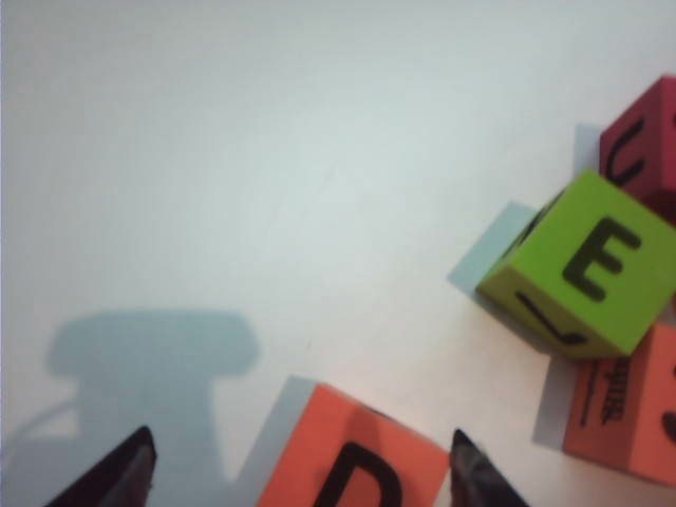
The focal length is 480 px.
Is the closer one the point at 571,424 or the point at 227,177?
the point at 571,424

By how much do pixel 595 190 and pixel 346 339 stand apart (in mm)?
117

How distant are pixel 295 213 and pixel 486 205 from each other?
92 mm

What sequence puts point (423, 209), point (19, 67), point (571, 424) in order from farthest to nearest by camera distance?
1. point (19, 67)
2. point (423, 209)
3. point (571, 424)

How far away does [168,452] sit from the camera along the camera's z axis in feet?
0.668

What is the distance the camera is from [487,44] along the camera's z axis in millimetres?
255

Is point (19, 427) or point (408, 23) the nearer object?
point (19, 427)

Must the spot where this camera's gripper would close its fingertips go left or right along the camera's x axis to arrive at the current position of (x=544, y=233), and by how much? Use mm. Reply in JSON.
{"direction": "right", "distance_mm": 82}

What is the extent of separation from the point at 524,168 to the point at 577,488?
144 mm

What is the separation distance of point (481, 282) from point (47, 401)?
197 mm

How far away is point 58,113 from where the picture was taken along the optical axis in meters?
0.246

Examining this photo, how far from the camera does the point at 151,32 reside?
0.848 feet

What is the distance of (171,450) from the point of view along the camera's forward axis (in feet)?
0.669

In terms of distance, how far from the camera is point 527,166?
0.237 meters

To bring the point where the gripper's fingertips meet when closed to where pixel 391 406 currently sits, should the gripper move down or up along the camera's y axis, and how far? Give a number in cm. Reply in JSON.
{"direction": "down", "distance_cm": 2.8}

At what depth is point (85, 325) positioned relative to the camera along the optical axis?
0.714 ft

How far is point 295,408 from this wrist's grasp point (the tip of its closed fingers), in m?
0.117

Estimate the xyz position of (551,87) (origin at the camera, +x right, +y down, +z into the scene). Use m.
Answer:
(0.106, -0.086, 0.248)

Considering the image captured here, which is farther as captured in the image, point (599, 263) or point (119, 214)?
point (119, 214)

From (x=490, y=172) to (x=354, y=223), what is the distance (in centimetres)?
7.2

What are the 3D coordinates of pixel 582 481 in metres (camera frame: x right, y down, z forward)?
(0.098, 0.094, 0.199)

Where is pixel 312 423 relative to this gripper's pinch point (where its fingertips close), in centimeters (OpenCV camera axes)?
(-0.2, 1.7, 6.3)

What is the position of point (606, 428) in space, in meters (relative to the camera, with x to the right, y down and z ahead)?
(0.094, 0.063, 0.174)

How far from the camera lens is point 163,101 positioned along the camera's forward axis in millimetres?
247

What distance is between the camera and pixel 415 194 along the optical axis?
233 mm

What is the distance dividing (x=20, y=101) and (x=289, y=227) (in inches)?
6.18

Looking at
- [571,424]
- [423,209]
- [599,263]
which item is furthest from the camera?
[423,209]
